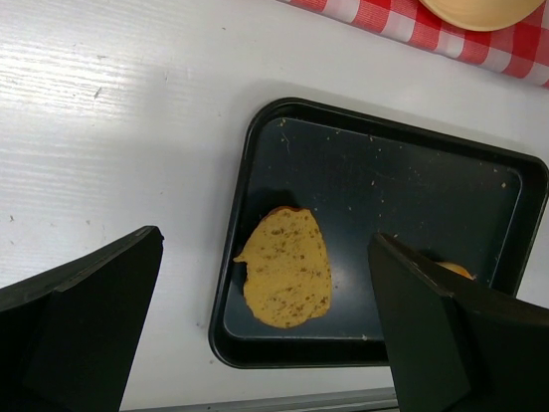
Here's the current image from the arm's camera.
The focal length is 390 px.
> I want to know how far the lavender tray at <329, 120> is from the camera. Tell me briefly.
The camera can't see the lavender tray from here.
> How far is the black tray at <258, 129> from where the picture was taken? Tell me briefly.
Roughly 31.4 cm from the viewpoint.
